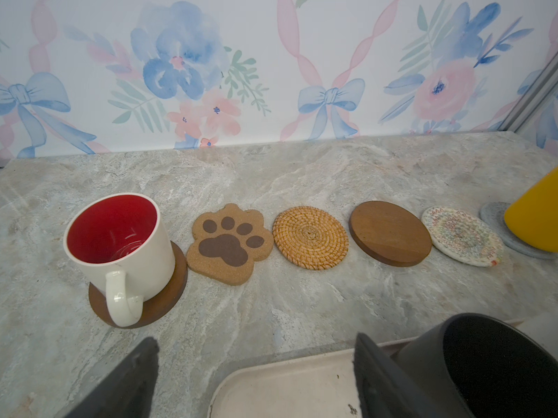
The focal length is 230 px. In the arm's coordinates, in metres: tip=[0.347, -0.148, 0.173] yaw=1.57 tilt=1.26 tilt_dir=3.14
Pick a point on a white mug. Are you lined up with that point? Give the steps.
White mug: pixel (116, 237)
Spot straight below the gripper: (245, 416)
Gap right in the image ≈ -0.148 m
Gap up in the image ≈ 0.143 m
Image right, in the arm's axes = (cos(yaw), sin(yaw)) = (cos(1.57), sin(1.57)) = (0.001, 1.000)
Image up, in the arm's axes = (-sin(yaw), cos(yaw)) = (-1.000, 0.001)
Move = gap right × image right + gap up × image up = -0.148 × (0.001, 1.000) + 0.143 × (-1.000, 0.001) = (-0.143, -0.148) m
Target = tip + move = (0.347, -0.148) + (-0.143, -0.148) = (0.204, -0.296) m
Length of the move = √((-0.143)² + (-0.148)²) = 0.206 m
Lined up (within 0.02 m)? 0.206 ≥ 0.02, so no
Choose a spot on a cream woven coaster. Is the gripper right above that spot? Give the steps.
Cream woven coaster: pixel (309, 234)
Spot straight below the gripper: (245, 416)
Gap right in the image ≈ 0.089 m
Gap up in the image ≈ 0.190 m
Image right, in the arm's axes = (cos(yaw), sin(yaw)) = (cos(1.57), sin(1.57)) = (0.001, 1.000)
Image up, in the arm's axes = (-sin(yaw), cos(yaw)) = (-1.000, 0.001)
Move = gap right × image right + gap up × image up = 0.089 × (0.001, 1.000) + 0.190 × (-1.000, 0.001) = (-0.190, 0.089) m
Target = tip + move = (0.347, -0.148) + (-0.190, 0.089) = (0.157, -0.059) m
Length of the move = √((-0.190)² + 0.089²) = 0.210 m
Lined up (within 0.02 m)? 0.210 ≥ 0.02, so no
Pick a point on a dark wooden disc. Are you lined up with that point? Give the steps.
Dark wooden disc: pixel (388, 231)
Spot straight below the gripper: (245, 416)
Gap right in the image ≈ 0.202 m
Gap up in the image ≈ 0.191 m
Image right, in the arm's axes = (cos(yaw), sin(yaw)) = (cos(1.57), sin(1.57)) = (0.001, 1.000)
Image up, in the arm's axes = (-sin(yaw), cos(yaw)) = (-1.000, 0.001)
Move = gap right × image right + gap up × image up = 0.202 × (0.001, 1.000) + 0.191 × (-1.000, 0.001) = (-0.191, 0.202) m
Target = tip + move = (0.347, -0.148) + (-0.191, 0.202) = (0.156, 0.054) m
Length of the move = √((-0.191)² + 0.202²) = 0.278 m
Lined up (within 0.02 m)? 0.278 ≥ 0.02, so no
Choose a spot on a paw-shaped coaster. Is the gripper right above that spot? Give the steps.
Paw-shaped coaster: pixel (232, 237)
Spot straight below the gripper: (245, 416)
Gap right in the image ≈ -0.020 m
Gap up in the image ≈ 0.181 m
Image right, in the arm's axes = (cos(yaw), sin(yaw)) = (cos(1.57), sin(1.57)) = (0.001, 1.000)
Image up, in the arm's axes = (-sin(yaw), cos(yaw)) = (-1.000, 0.001)
Move = gap right × image right + gap up × image up = -0.020 × (0.001, 1.000) + 0.181 × (-1.000, 0.001) = (-0.181, -0.020) m
Target = tip + move = (0.347, -0.148) + (-0.181, -0.020) = (0.166, -0.168) m
Length of the move = √((-0.181)² + (-0.020)²) = 0.182 m
Lined up (within 0.02 m)? 0.182 ≥ 0.02, so no
